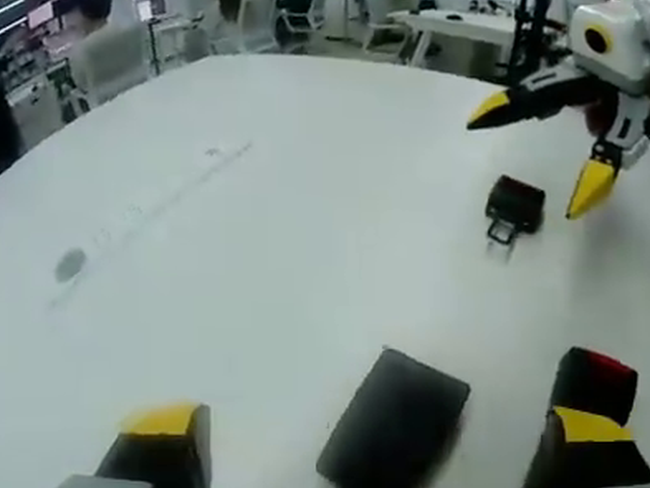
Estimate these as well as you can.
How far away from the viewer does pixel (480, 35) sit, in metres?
1.539
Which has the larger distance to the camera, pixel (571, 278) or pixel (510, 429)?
pixel (571, 278)
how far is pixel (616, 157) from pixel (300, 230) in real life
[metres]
0.261
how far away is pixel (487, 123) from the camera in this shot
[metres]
0.288
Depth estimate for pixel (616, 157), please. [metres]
0.188
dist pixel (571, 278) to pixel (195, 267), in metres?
0.302
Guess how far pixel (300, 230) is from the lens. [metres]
0.291
